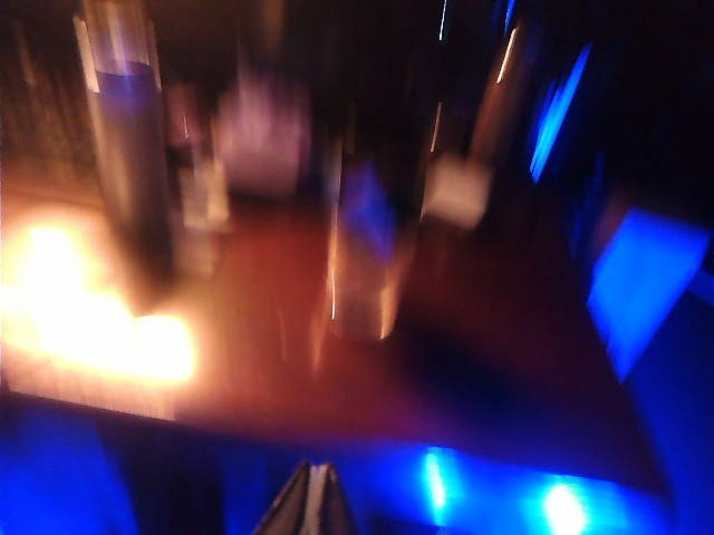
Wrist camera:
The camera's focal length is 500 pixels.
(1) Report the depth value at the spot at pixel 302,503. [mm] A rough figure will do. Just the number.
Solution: 85
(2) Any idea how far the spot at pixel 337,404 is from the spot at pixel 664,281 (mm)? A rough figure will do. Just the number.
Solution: 559
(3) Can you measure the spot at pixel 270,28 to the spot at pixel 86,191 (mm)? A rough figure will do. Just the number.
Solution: 409
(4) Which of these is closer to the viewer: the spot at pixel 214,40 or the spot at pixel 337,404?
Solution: spot at pixel 337,404
